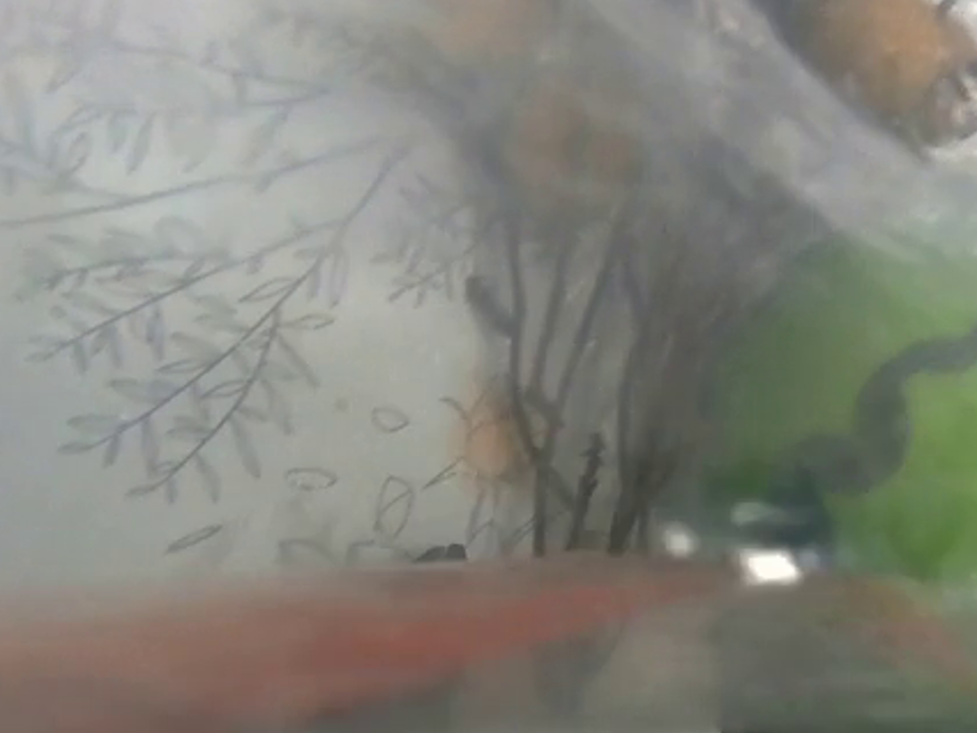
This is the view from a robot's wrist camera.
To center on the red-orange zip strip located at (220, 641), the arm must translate left.
